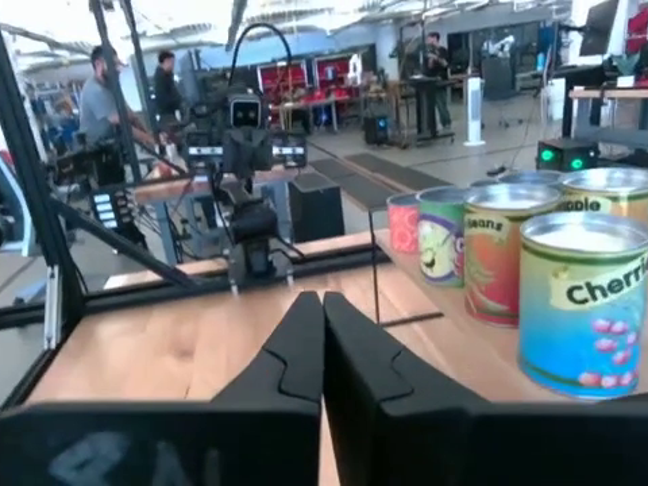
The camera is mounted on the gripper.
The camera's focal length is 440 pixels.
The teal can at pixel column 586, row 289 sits 10.1 inches from the camera.
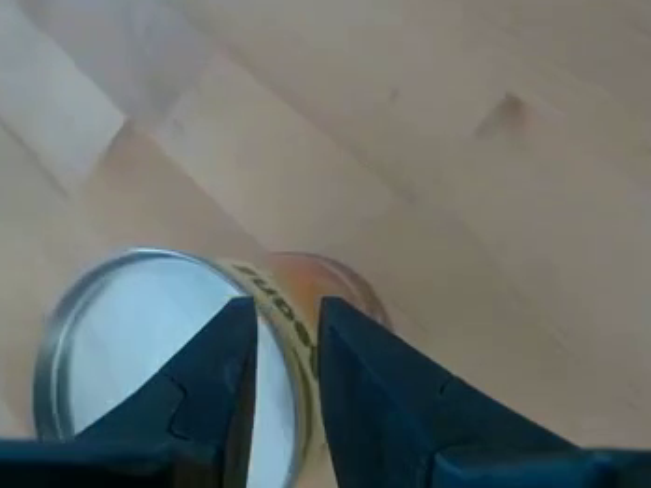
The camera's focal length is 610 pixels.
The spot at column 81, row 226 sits 10.2 inches from the camera.
